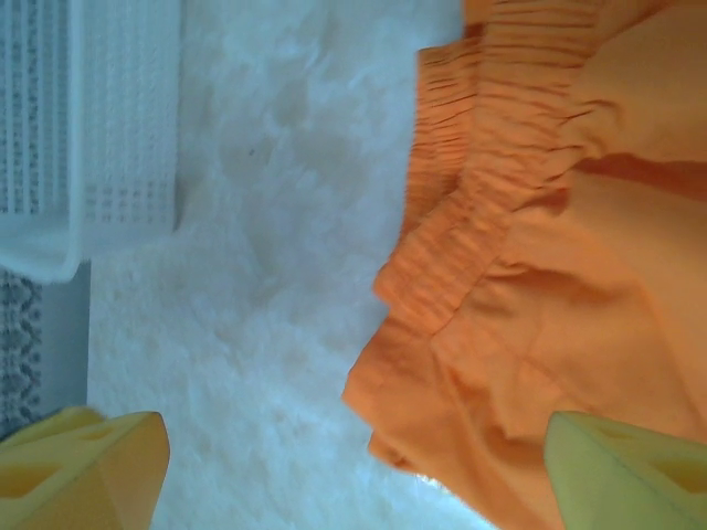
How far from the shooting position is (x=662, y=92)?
0.467ft

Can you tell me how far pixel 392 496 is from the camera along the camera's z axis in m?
0.279

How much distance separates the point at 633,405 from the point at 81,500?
0.570ft

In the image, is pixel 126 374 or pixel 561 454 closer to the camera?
pixel 561 454

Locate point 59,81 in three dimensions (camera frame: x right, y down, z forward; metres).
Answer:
(-0.340, -0.218, 0.496)

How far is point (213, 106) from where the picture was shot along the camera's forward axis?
0.382 meters

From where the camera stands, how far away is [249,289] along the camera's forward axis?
36.0cm

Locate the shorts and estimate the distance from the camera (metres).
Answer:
(552, 277), 0.173 metres

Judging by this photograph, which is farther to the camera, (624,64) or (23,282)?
(23,282)

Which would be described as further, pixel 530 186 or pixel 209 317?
pixel 209 317

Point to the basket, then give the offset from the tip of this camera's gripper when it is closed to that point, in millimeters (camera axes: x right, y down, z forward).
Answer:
(88, 120), offset (-199, -147, 229)

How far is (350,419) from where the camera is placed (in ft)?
0.980

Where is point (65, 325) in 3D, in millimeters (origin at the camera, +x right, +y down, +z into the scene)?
(-401, 77, 599)

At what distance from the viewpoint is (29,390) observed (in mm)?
577

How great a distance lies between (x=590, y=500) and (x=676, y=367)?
0.342ft

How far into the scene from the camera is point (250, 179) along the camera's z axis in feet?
1.165

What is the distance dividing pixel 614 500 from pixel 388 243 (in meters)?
0.212

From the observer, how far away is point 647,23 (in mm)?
145

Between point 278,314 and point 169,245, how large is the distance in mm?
169
